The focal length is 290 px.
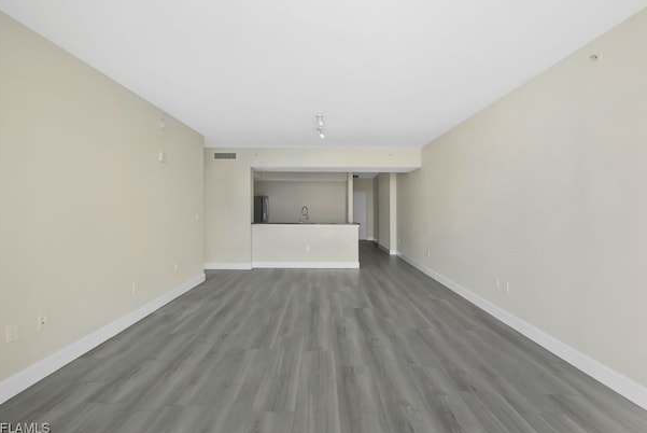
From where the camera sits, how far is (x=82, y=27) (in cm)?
200

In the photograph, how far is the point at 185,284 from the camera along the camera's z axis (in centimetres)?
441

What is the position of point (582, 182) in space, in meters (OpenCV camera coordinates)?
(2.04, -0.27, 2.29)

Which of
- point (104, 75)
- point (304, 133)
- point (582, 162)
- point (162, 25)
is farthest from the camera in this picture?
point (304, 133)

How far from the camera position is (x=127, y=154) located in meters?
3.08

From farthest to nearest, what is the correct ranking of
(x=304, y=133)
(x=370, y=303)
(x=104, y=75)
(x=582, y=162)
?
(x=304, y=133) > (x=370, y=303) > (x=104, y=75) > (x=582, y=162)

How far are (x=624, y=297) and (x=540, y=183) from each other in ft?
3.67

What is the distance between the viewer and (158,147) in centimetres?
368

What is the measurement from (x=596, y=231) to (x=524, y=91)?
5.07 feet

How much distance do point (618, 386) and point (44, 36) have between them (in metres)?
4.78

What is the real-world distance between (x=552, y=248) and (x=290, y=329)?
102 inches

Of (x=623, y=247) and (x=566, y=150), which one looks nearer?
(x=623, y=247)

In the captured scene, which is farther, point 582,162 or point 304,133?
point 304,133

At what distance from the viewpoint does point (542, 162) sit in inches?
106

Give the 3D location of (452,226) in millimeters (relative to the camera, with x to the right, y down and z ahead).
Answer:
(1999, 154, 4513)

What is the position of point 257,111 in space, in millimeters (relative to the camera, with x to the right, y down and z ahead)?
(-864, -1380, 3751)

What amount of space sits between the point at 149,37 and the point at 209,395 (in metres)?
2.59

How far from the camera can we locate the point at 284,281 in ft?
16.7

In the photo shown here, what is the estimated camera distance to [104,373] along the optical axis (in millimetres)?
2220

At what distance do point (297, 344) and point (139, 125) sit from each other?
298 centimetres

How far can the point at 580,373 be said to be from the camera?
89.3 inches

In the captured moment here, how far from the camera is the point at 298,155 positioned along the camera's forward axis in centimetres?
591
